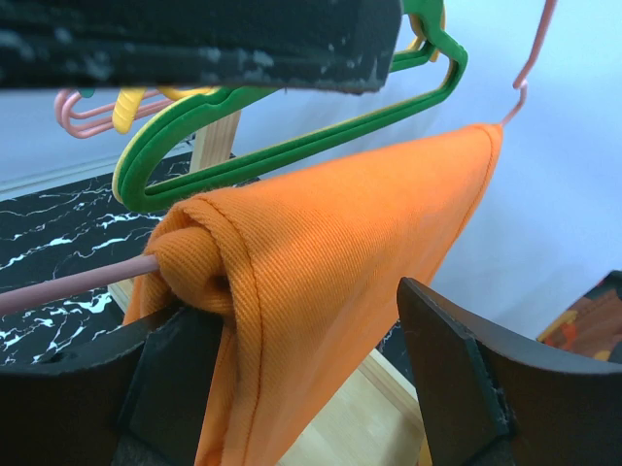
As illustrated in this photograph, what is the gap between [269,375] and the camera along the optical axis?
0.13m

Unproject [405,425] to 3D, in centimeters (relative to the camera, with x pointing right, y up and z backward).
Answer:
(13.5, -27.9, -55.9)

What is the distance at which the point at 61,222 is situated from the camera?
0.59 m

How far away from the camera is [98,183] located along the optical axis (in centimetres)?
66.9

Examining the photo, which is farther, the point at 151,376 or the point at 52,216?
the point at 52,216

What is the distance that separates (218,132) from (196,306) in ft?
1.19

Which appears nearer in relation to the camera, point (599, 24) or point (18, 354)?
point (599, 24)

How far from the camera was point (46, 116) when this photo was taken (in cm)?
62.9

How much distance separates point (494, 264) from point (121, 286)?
539 mm

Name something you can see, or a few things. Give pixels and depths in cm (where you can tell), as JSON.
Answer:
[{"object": "trousers", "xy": [340, 223], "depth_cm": 13.5}, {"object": "hanger", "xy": [68, 284]}]

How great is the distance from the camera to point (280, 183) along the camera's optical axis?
134mm

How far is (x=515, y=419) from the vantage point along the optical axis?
63 mm

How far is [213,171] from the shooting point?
0.24 m

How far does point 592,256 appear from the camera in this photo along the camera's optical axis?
0.49 meters

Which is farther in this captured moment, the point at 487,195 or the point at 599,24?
the point at 487,195

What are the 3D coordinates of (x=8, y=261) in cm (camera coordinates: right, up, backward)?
(-42.3, -3.4, -51.8)

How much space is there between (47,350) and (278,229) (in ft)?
1.61

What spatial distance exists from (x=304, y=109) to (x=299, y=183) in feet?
2.01
